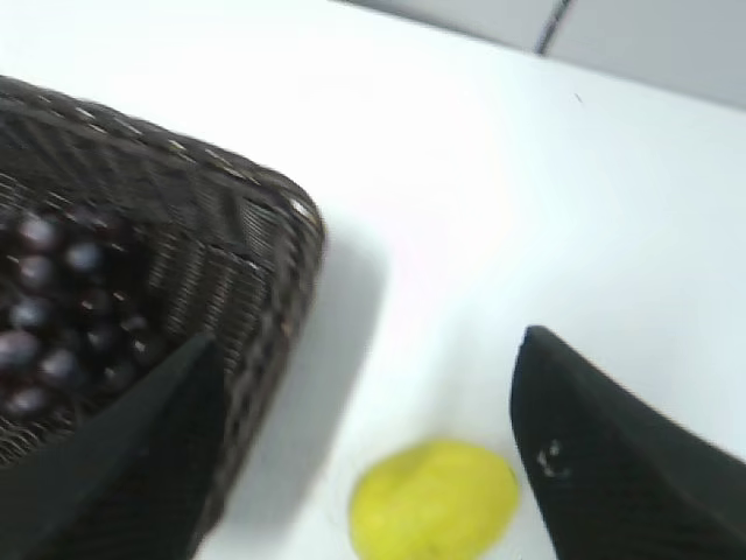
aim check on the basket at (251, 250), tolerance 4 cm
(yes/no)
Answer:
No.
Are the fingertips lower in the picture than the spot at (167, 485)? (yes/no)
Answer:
No.
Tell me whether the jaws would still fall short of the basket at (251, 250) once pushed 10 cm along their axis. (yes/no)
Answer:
Yes.
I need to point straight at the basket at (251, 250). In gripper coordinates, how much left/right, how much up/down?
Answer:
Left by 6.3 cm and down by 5.4 cm.
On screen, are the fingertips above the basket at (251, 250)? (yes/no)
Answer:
No.
